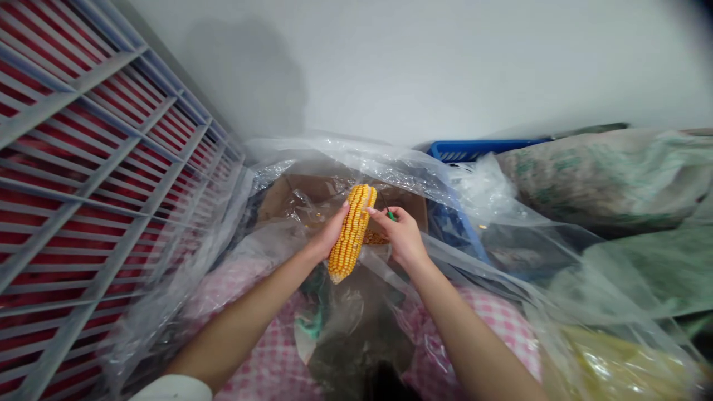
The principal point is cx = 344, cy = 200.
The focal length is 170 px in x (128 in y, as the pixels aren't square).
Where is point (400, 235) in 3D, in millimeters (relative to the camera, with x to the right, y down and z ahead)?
(76, 64, 239)

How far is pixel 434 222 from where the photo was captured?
0.402 m

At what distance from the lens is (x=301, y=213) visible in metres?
0.487

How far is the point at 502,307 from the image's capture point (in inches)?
9.04

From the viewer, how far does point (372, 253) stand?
1.344 ft

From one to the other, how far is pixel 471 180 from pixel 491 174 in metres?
0.049

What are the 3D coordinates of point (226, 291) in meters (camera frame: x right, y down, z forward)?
(-0.167, 0.172, 0.247)

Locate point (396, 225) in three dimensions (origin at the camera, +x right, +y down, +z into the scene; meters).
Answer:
(0.075, 0.048, 0.251)

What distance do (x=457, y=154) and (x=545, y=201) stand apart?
0.263 metres

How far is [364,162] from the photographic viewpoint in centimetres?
33.5

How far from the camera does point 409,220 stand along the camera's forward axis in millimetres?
265

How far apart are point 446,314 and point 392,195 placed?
394 mm

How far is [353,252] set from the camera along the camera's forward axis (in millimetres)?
261

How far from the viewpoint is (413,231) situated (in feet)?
0.815

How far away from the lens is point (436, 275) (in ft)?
0.702

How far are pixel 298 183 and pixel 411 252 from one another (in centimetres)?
45.5
